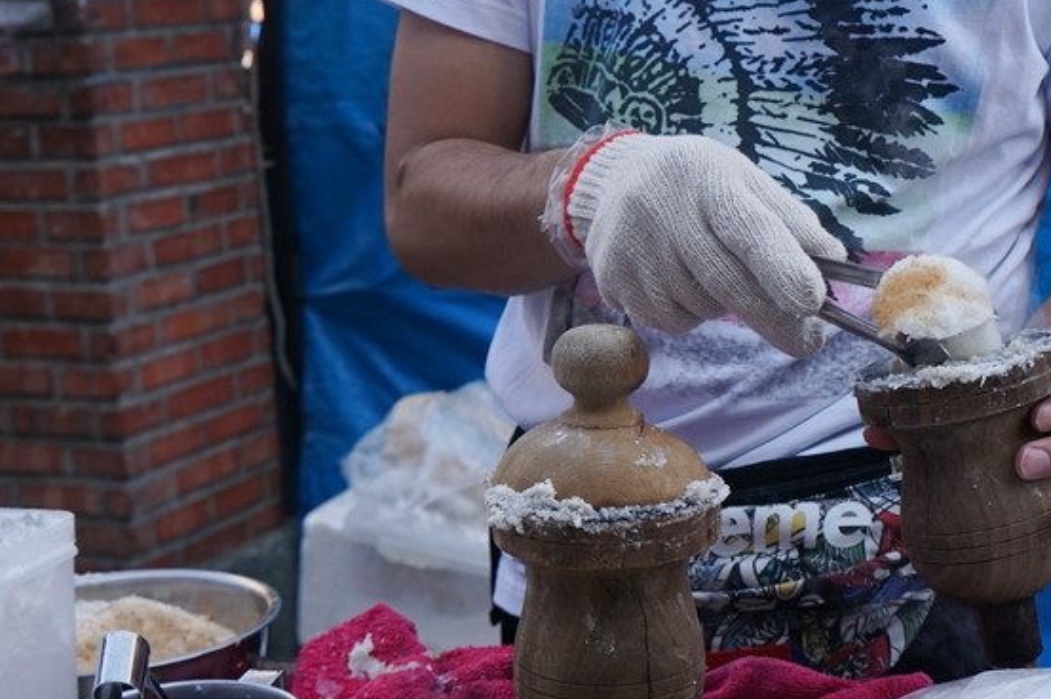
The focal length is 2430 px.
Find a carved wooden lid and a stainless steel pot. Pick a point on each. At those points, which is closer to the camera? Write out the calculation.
Carved wooden lid: pixel (601, 435), depth ≈ 110.9 cm
Stainless steel pot: pixel (198, 599), depth ≈ 157.4 cm
Comparison: 110.9 < 157.4
Answer: carved wooden lid
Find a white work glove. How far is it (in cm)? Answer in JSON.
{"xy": [688, 236], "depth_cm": 117.9}
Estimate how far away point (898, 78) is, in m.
1.412
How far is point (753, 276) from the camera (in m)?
1.191
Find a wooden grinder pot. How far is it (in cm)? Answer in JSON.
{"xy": [607, 610], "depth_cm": 110.6}
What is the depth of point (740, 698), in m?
1.360
